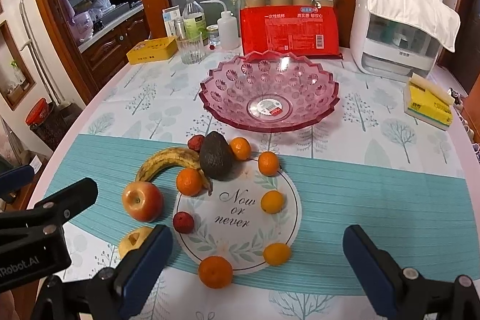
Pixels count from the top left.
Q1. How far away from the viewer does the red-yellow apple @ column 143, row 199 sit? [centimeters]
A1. About 29.9 centimeters from the camera.

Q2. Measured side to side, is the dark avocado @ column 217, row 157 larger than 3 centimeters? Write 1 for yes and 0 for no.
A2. 1

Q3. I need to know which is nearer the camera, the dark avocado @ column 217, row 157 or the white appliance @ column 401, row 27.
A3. The dark avocado, by the look of it.

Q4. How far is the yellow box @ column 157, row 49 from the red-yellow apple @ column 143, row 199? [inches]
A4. Roughly 22.3 inches in a straight line.

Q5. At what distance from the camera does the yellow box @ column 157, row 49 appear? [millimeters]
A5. About 618 millimeters.

